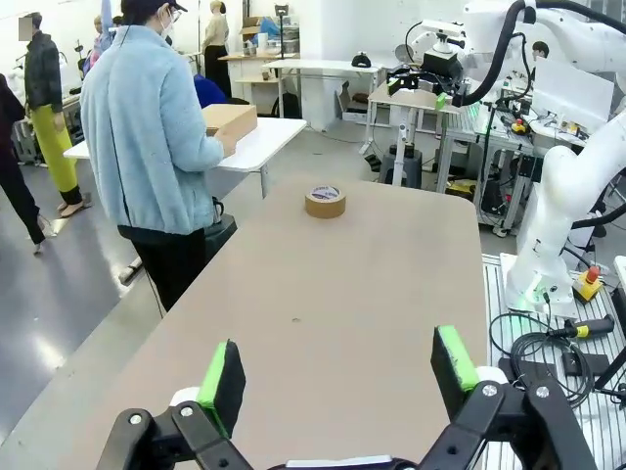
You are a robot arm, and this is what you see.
Prompt: Where in the image do you see a white side table, and how far from the camera (in meters)? If something is missing from the image, reply "N/A".
Response: (265, 137), 1.47 m

Prompt: what is distance of the cardboard box seen at (227, 117) to the camera
I need it in meters. If something is missing from the image, reply "N/A".
Response: 1.37 m

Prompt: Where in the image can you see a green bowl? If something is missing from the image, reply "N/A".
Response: N/A

Prompt: How far does the point at (296, 403) lie from the point of view of this shot? I need it in meters.
Response: 0.50 m

Prompt: Give me the direct distance from the point at (549, 264) to the point at (334, 70). I need it in meters.
Response: 3.25 m

